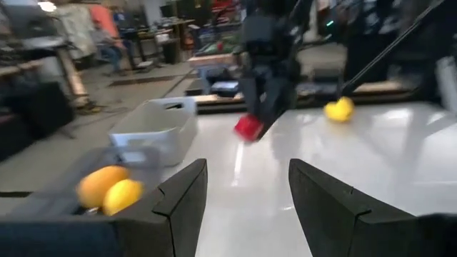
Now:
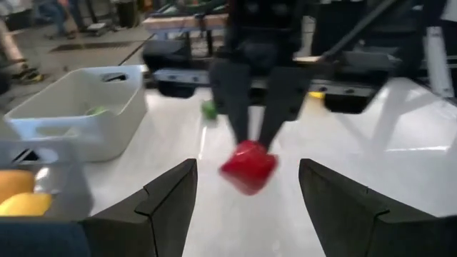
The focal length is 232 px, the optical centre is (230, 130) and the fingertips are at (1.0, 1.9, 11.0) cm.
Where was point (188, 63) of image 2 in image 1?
[231, 94]
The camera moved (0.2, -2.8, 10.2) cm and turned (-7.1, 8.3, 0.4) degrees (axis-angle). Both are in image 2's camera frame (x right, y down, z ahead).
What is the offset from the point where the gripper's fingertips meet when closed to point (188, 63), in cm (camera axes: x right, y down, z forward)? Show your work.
In image 1: (231, 94)
Lens distortion: small
Without the rotation = (231, 94) rotated by (7.1, -8.3, -0.4) degrees = (196, 63)
Disparity in x = 196 - 188 = 8 px, too small to triangulate
Estimated depth: about 18.8 cm
Right of the camera = (x - centre x) * depth / focal length = (188 - 230) * 18.8 / 232 = -3.4 cm
Down from the camera = (y - centre y) * depth / focal length = (63 - 130) * 18.8 / 232 = -5.4 cm
From the fingertips = (right, down, depth) - fingertips = (-3.4, -5.4, 18.8) - (1.0, 1.9, 11.0) = (-4.4, -7.3, 7.8) cm
If I closed now, would that point be between the fingertips? no
